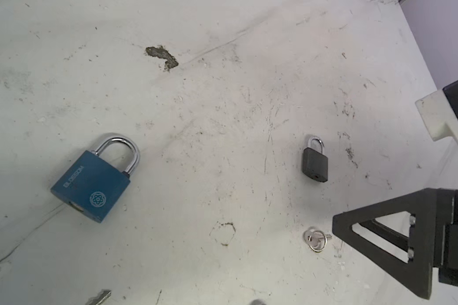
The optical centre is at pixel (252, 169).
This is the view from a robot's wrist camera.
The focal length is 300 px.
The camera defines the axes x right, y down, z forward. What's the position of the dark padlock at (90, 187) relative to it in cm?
(-10.7, 1.3, 20.5)
